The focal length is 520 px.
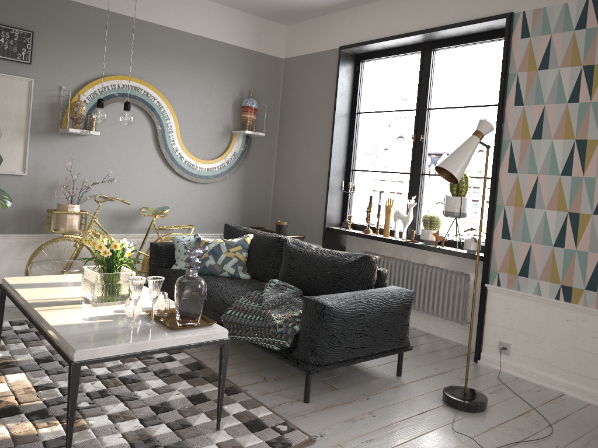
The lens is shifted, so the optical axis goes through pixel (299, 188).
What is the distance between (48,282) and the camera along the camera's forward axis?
10.2 feet

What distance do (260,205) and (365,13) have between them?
236 centimetres

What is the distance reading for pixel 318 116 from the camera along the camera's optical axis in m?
5.44

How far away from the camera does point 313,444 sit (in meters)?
2.47

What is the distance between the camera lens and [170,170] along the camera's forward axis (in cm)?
516

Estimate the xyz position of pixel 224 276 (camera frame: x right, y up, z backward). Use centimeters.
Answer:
(-60, -71, -418)

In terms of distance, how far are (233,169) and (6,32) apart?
242cm

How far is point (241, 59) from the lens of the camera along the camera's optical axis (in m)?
5.60

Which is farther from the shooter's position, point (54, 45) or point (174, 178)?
point (174, 178)

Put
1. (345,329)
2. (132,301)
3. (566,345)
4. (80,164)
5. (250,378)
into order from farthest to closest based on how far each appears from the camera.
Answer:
1. (80,164)
2. (566,345)
3. (250,378)
4. (345,329)
5. (132,301)

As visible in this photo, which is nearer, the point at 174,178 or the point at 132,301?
the point at 132,301

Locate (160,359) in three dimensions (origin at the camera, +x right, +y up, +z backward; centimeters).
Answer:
(-89, -110, -333)

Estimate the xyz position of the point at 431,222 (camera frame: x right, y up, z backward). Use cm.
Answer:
(112, -29, -438)

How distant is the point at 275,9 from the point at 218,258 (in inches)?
108

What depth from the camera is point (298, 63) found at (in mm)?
5743

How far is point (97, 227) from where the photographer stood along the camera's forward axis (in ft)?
14.9

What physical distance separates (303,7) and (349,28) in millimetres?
530

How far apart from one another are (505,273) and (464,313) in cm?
68

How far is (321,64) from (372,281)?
2.77 metres

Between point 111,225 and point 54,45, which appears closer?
point 54,45

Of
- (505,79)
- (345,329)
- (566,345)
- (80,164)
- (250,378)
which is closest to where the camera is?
(345,329)

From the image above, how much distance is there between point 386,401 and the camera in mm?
3031

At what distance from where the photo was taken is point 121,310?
104 inches
